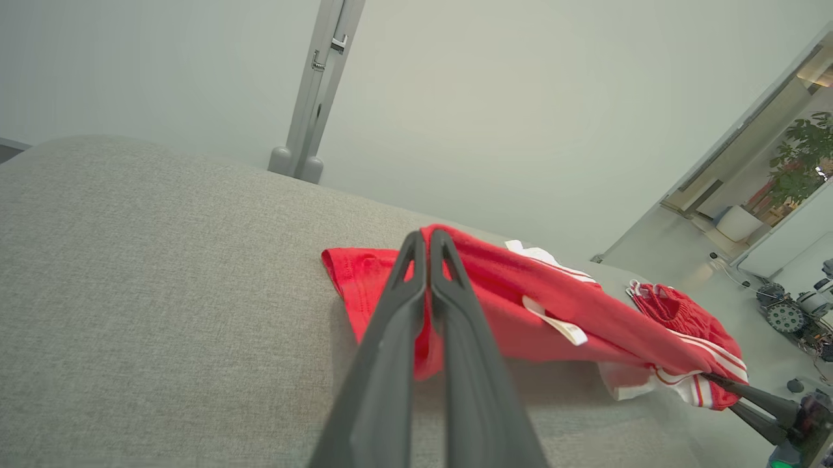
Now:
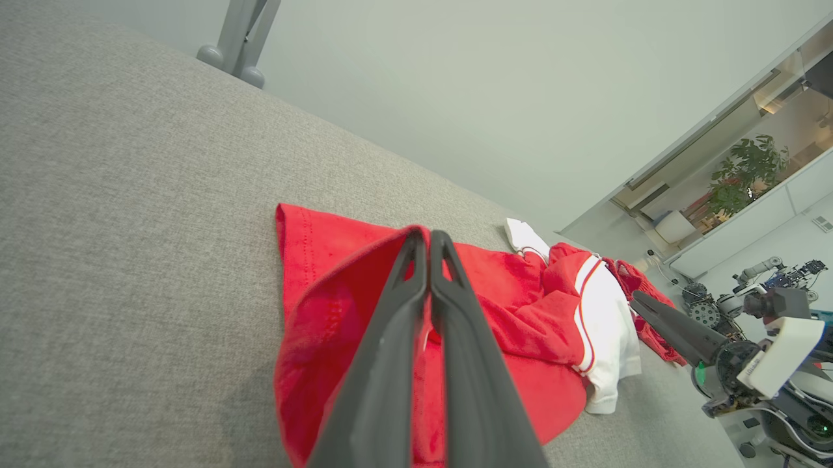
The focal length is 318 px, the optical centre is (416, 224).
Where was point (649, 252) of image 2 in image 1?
[712, 255]
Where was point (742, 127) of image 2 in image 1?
[793, 107]
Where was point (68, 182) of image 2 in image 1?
[251, 303]
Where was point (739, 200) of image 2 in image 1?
[806, 185]
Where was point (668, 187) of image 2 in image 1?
[721, 183]
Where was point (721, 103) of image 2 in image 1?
[744, 112]
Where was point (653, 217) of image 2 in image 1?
[712, 215]
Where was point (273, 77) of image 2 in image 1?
[329, 162]
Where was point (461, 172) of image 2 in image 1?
[496, 213]
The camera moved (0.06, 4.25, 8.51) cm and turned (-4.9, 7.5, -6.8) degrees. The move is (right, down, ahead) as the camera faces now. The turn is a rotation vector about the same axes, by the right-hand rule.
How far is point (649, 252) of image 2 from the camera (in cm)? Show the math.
In image 1: (712, 255)
Lens distortion: too large to triangulate
Depth ~ 282.2 cm
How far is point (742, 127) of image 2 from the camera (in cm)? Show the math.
In image 1: (793, 107)
Lens distortion: too large to triangulate
Depth ~ 316.8 cm
